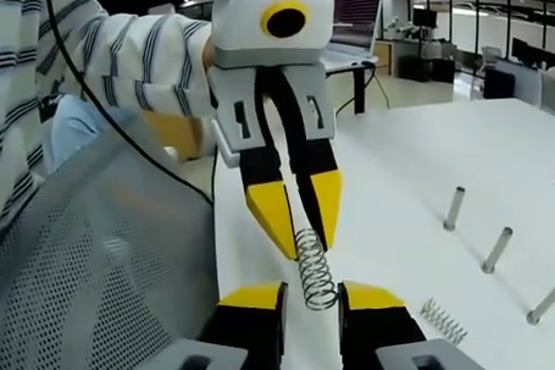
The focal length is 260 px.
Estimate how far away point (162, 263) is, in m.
0.223
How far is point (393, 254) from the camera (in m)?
0.260
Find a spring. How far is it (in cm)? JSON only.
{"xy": [317, 266], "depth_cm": 13.2}
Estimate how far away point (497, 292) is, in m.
0.190
